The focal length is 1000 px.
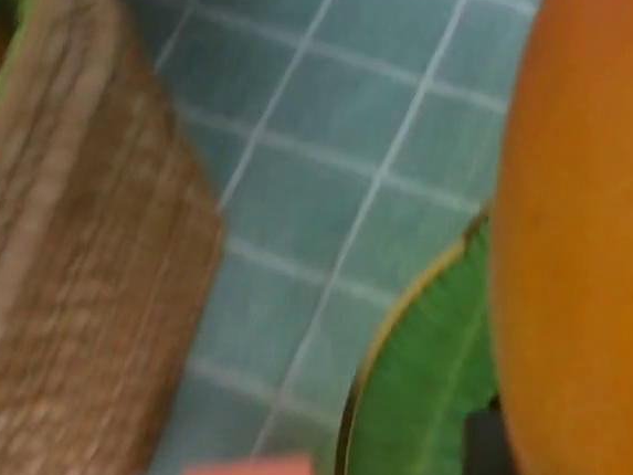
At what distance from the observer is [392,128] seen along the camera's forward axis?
361mm

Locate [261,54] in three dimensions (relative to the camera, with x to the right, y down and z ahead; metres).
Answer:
(-0.021, -0.070, 0.385)

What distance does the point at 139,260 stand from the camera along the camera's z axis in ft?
0.914

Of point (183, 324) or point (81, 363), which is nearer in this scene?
point (81, 363)

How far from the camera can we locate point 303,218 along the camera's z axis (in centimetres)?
35.0

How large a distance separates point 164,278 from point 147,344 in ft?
0.065

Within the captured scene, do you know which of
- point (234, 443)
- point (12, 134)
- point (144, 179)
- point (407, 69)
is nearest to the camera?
point (12, 134)

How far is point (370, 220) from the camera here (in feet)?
1.135

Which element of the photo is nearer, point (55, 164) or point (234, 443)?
point (55, 164)

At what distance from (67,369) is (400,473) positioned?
0.094 m

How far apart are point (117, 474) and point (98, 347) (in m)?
0.057

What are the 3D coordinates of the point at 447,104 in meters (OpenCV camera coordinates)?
(0.048, -0.048, 0.362)

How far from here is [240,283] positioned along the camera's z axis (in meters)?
0.342

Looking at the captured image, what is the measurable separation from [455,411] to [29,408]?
120 mm

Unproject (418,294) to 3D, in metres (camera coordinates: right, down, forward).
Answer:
(0.029, 0.016, 0.284)

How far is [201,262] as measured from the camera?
12.87 inches

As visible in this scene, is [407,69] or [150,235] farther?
[407,69]

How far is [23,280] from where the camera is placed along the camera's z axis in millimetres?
222

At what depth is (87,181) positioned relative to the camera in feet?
0.795

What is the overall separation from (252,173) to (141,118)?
0.102 meters

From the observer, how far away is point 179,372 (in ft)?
1.067

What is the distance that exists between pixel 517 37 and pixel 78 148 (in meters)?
0.194

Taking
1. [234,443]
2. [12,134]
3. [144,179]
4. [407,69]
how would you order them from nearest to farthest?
[12,134] → [144,179] → [234,443] → [407,69]
